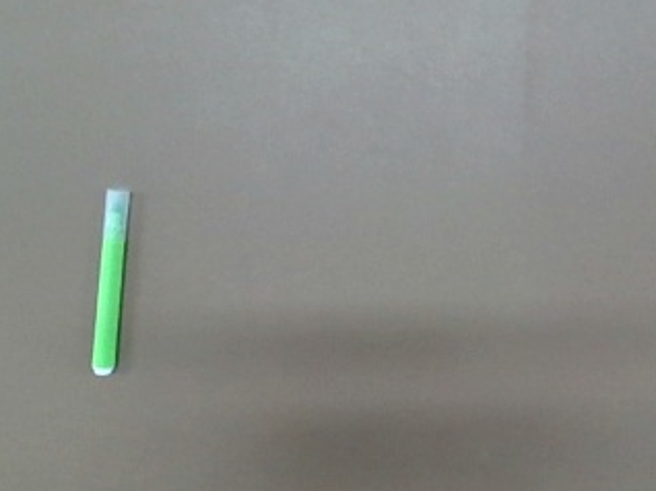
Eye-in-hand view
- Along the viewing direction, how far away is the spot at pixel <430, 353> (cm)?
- Roughly 56.8cm
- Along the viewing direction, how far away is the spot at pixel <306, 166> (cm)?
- Roughly 56.1cm
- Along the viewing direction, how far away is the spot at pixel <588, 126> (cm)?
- Roughly 53.4cm
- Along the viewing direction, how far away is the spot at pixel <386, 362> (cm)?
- Roughly 57.3cm
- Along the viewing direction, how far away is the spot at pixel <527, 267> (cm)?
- Roughly 55.2cm
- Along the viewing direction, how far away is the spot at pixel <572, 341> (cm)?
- Roughly 55.5cm
